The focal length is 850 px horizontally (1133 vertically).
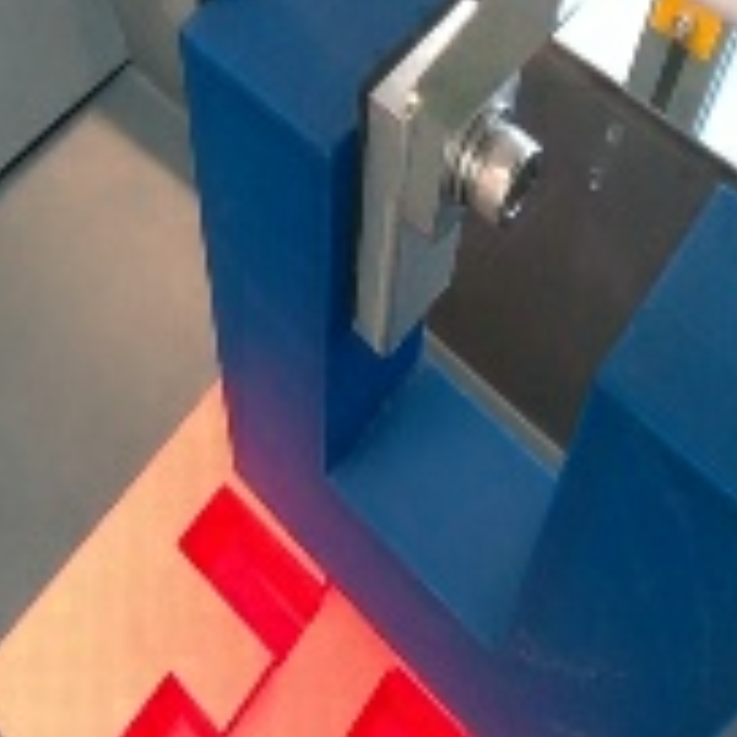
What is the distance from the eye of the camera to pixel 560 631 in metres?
0.133

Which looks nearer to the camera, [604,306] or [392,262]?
[392,262]

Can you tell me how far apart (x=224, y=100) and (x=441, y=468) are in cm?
7.2

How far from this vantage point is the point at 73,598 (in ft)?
1.212

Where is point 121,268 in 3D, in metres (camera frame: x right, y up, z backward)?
(-0.155, 0.047, -0.518)

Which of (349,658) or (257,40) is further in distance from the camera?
(349,658)

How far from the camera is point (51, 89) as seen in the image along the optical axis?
22.01 inches

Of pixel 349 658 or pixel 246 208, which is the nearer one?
pixel 246 208

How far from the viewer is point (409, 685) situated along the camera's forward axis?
0.397 metres

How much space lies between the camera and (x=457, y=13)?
0.118 metres

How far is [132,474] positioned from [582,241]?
25.4 cm

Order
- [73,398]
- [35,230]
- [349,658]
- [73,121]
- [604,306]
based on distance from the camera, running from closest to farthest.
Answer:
[349,658]
[604,306]
[73,398]
[35,230]
[73,121]

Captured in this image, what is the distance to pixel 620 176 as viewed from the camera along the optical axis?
16.06 inches

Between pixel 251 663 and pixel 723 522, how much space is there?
0.297 metres

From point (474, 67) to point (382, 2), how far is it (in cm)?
2.2

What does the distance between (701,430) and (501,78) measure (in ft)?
0.131

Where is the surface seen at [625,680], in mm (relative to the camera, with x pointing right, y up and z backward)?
(38, -34, -128)

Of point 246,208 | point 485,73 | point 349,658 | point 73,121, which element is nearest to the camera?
point 485,73

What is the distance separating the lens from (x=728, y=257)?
0.347 ft

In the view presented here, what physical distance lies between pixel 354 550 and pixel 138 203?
0.410 meters

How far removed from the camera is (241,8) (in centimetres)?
12.4

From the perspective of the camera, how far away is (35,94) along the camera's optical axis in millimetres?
552

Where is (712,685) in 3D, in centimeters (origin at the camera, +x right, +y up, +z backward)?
(4.4, -3.1, -11.4)
